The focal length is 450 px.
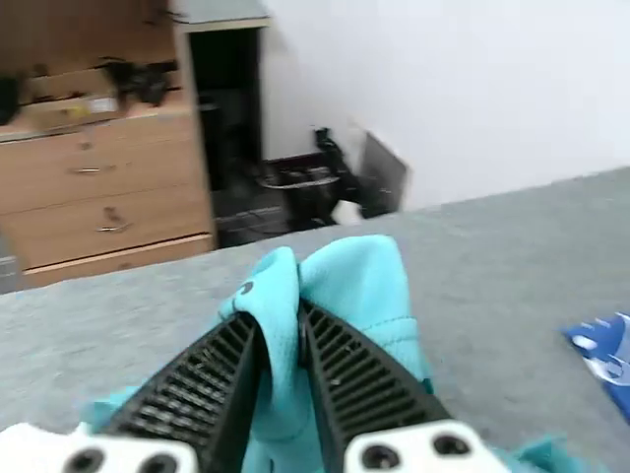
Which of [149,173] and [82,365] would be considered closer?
[82,365]

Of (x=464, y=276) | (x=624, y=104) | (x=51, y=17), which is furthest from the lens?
(x=51, y=17)

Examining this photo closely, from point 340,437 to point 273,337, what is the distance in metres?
0.042

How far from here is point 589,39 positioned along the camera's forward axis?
703mm

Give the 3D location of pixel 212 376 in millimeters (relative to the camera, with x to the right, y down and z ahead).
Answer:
(-20, 32, 98)

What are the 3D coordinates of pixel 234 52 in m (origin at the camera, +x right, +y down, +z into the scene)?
(-0.228, -0.598, 1.502)

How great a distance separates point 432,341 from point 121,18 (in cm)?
117.6

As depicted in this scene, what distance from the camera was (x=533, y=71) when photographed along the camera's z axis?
81.3 cm

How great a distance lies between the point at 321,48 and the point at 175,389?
5.296 ft

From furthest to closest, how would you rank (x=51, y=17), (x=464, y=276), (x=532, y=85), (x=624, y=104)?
1. (x=51, y=17)
2. (x=532, y=85)
3. (x=624, y=104)
4. (x=464, y=276)

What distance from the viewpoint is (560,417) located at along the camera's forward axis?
0.389 metres

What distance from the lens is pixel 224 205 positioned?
177.5cm

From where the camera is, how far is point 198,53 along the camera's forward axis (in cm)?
145.9

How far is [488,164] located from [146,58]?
0.955m

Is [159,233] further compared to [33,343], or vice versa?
[159,233]

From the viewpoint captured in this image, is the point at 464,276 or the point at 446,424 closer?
the point at 446,424

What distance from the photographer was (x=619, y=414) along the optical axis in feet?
1.270

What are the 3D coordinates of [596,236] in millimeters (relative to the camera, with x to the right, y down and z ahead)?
(371, 5, 570)

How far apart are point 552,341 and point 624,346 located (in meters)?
0.060

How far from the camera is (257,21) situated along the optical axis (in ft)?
4.269

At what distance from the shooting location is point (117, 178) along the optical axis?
1.233 m

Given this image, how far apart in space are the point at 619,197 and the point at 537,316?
0.275 metres

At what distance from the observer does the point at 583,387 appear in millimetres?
409
